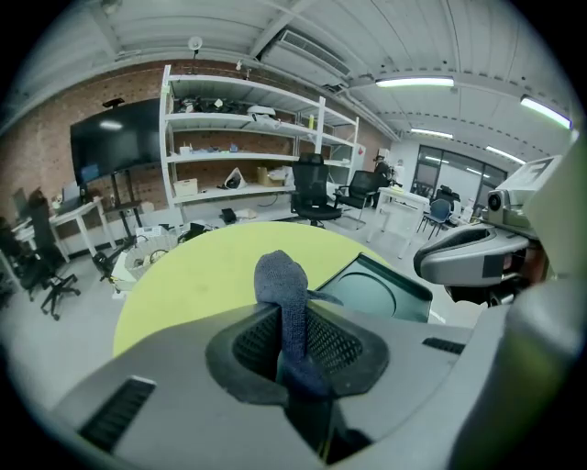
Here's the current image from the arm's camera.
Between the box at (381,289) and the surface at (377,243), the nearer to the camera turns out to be the box at (381,289).
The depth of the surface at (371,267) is 0.21m.
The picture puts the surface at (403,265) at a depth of 1.50m.
